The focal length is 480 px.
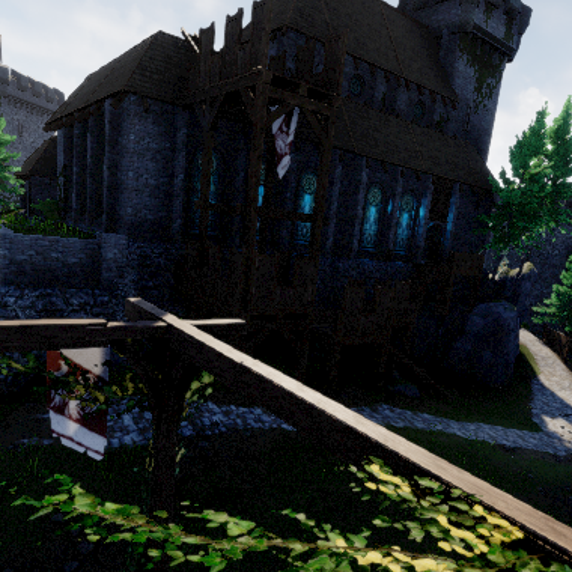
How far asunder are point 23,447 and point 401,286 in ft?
62.9

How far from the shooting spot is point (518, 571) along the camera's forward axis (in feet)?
7.53

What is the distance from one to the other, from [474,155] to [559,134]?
663 cm

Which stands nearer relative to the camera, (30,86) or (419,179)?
(419,179)

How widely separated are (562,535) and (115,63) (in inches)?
1167

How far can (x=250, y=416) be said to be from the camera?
1631 cm

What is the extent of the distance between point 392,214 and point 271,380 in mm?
26872

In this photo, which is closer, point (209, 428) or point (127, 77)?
point (209, 428)

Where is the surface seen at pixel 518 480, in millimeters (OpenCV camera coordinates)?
(9326, 7815, 17871)

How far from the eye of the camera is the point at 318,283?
2740 centimetres

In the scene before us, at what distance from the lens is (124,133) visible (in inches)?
876

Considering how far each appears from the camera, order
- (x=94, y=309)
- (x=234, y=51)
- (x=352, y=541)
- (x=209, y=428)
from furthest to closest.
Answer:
(x=94, y=309) → (x=234, y=51) → (x=209, y=428) → (x=352, y=541)

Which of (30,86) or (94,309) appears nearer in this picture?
(94,309)

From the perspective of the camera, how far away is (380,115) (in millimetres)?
30702

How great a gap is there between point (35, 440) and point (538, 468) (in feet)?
62.4

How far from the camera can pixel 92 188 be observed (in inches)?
1005

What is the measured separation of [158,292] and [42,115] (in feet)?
196

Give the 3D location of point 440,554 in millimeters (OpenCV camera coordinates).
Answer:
(4688, 8173, 13538)

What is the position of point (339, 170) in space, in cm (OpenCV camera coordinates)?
(306, -627, 2734)

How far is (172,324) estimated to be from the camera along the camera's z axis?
273 inches

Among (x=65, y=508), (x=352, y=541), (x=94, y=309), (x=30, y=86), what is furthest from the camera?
(x=30, y=86)

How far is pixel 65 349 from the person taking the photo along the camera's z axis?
7.00 meters

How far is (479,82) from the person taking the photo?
37.9 meters
